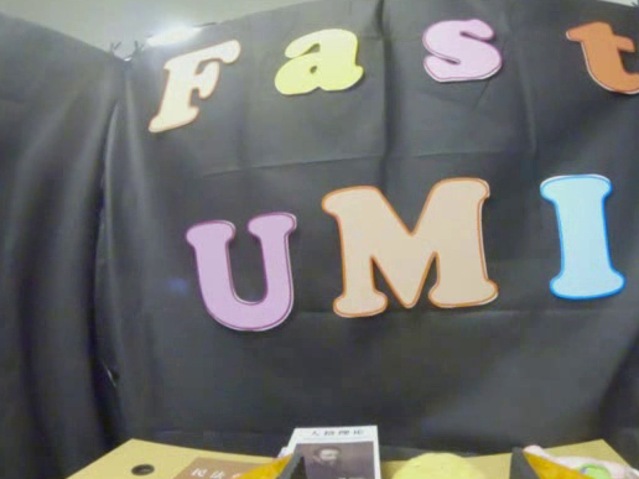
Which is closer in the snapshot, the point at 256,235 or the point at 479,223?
the point at 479,223

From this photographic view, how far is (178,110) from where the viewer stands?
1.129m

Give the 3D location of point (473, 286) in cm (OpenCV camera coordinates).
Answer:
(33.2, 11.3, 82.8)

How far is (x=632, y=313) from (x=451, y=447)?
21.78 inches

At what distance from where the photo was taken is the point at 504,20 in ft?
2.896

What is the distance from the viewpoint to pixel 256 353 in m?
0.971

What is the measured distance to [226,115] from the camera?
3.518 feet

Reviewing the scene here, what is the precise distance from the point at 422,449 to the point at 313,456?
1.207ft

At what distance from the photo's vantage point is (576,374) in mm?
709

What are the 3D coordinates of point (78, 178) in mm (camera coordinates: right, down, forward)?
(-744, -241, 1074)

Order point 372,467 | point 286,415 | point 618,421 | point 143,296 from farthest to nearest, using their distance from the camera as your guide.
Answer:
1. point 143,296
2. point 286,415
3. point 618,421
4. point 372,467

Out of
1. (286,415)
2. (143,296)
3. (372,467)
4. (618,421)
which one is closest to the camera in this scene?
(372,467)

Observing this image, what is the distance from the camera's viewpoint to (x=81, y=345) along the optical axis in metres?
0.985

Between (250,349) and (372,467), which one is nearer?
(372,467)

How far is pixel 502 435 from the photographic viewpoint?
2.411 feet

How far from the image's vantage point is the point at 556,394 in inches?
28.11

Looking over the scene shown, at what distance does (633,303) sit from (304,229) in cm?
79.0

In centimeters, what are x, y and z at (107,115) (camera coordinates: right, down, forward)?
(-72.7, -49.5, 116.9)

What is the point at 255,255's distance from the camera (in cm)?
99.8

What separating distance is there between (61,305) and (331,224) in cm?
79.5

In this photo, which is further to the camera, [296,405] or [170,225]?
[170,225]

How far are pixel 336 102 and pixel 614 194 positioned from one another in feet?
2.358

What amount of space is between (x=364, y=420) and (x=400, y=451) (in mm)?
122
